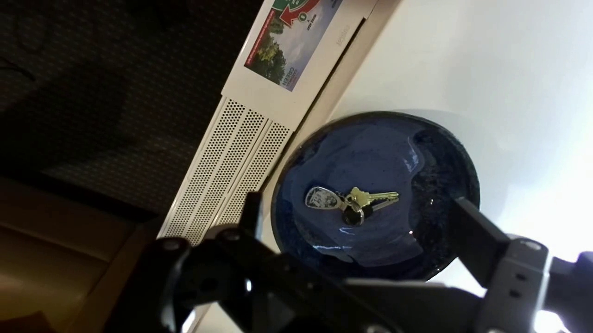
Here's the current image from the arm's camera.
Is the spot at (476,44) less than 8.6 in away from where the picture was taken? Format: JSON
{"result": false}
What's the range from the camera to the spot at (287,77)? Give it in inches. Format: JSON
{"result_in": 19.0}
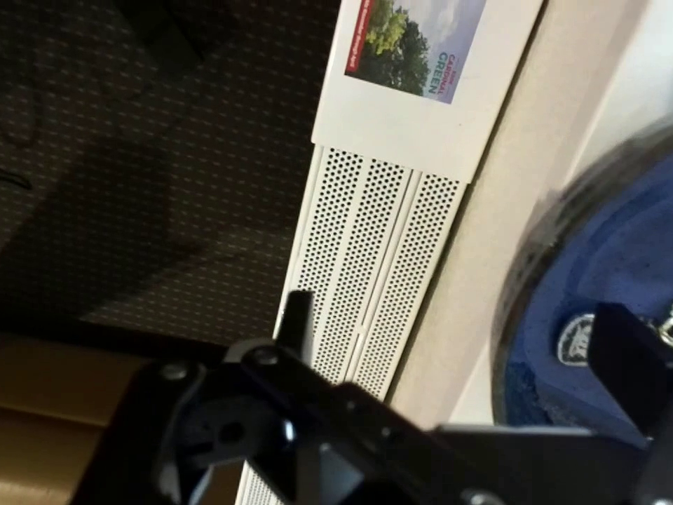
Is the spot at (306,474) less than 2 in away from where the picture was taken? Format: JSON
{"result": false}
What's the range from the camera to the spot at (38,388)? Give it in inches. Format: JSON
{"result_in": 42.6}
